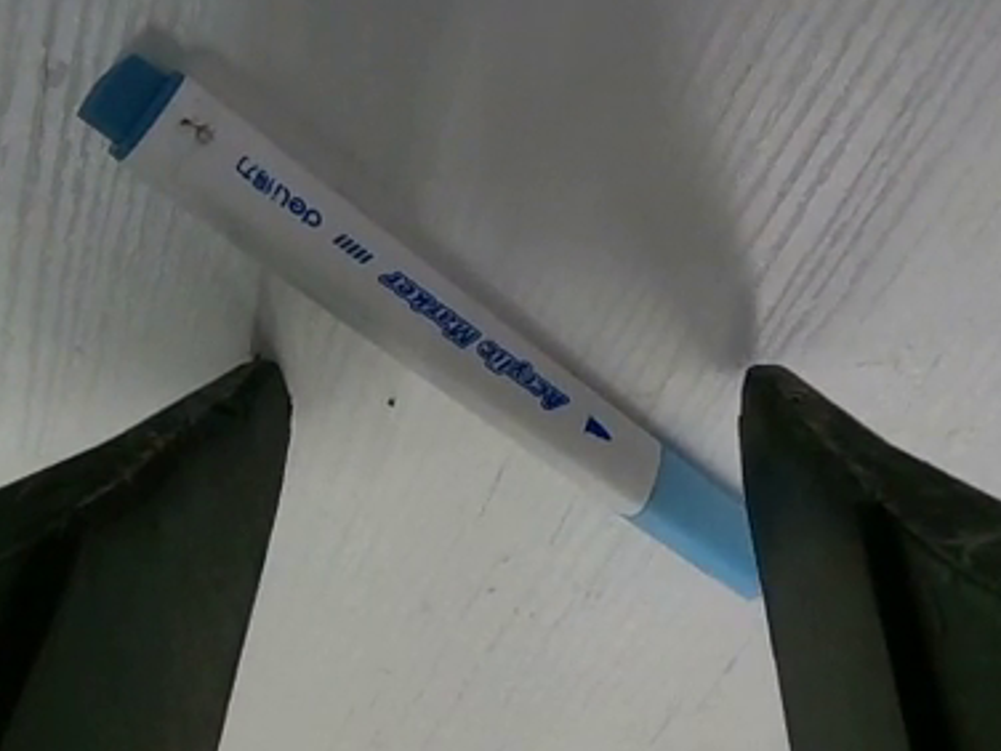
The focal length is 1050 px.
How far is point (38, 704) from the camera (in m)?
0.076
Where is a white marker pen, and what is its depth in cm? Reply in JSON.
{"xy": [413, 307], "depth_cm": 13.6}
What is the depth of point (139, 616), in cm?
9.4
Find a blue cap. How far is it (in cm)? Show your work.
Position in the image: (706, 528)
Edge pixels: (684, 560), (730, 491)
Apparent size = sqrt((730 - 684)^2 + (560 - 491)^2) = 83 px
Actual size ≈ 1.3 cm
Depth = focal length * actual size / apparent size = 1050 * 1.3 / 83 = 16.4 cm
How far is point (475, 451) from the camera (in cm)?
16.0
